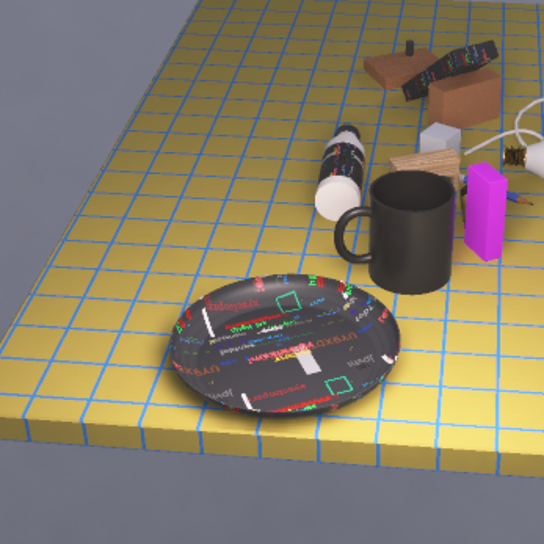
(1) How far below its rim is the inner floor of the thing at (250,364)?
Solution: ~2 cm
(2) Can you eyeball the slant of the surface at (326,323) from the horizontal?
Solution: ~0 degrees
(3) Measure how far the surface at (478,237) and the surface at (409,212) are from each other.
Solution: ~13 cm
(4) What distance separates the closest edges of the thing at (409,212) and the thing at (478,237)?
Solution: ~3 cm
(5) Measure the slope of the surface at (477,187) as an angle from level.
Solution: ~89 degrees
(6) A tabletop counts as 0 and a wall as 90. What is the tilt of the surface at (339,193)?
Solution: ~90 degrees
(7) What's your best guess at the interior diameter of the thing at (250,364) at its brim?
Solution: ~21 cm
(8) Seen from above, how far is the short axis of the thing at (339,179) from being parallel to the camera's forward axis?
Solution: ~83 degrees
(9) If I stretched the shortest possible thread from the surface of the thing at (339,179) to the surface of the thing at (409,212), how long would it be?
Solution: ~7 cm
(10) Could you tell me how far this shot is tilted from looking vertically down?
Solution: ~57 degrees
